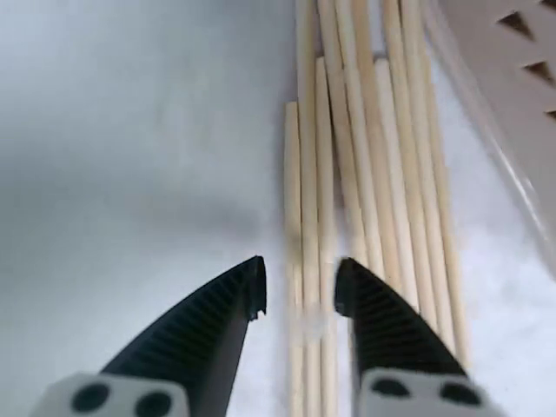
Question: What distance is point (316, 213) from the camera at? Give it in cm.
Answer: 13.9 cm

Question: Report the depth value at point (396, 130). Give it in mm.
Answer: 139 mm

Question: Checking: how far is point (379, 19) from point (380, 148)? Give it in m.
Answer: 0.043 m

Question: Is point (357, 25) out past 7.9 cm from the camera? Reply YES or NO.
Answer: YES

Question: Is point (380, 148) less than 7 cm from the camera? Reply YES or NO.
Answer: NO

